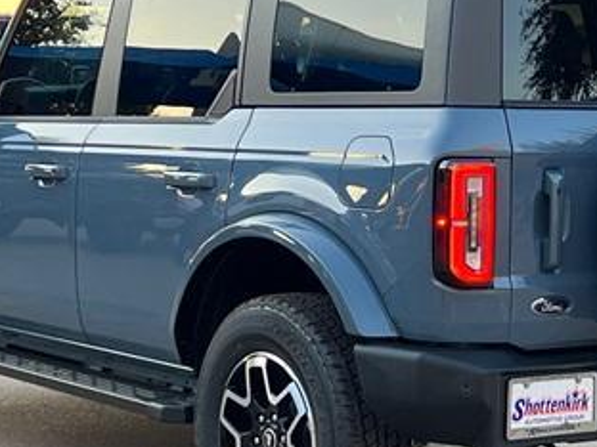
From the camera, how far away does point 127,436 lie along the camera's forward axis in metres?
6.30

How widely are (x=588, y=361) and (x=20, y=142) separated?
2536mm

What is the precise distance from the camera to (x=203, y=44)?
16.5 ft

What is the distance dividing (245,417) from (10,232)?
1550 mm

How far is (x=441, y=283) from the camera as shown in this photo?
3.99 meters

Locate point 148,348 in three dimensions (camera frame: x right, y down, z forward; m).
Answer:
(-0.51, 0.43, 5.09)

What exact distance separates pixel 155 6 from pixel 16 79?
3.09 feet

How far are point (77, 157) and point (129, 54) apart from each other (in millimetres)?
413

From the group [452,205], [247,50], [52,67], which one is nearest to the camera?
[452,205]

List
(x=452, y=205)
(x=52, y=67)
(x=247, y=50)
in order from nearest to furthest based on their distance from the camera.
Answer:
(x=452, y=205) < (x=247, y=50) < (x=52, y=67)

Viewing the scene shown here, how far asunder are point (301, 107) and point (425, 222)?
717 mm

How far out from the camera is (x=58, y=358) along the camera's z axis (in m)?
5.76

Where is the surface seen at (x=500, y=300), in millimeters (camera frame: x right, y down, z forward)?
(548, 210, 4023)

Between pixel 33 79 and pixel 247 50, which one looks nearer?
pixel 247 50

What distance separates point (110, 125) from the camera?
5.27 meters

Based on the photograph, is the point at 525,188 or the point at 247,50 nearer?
the point at 525,188

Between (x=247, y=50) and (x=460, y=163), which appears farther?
(x=247, y=50)

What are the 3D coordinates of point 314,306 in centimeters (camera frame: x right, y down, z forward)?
(5, 24, 438)

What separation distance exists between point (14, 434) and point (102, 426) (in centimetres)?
38

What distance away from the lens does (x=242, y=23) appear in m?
4.84

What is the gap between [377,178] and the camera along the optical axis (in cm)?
410

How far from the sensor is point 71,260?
5364mm

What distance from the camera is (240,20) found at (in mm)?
4853
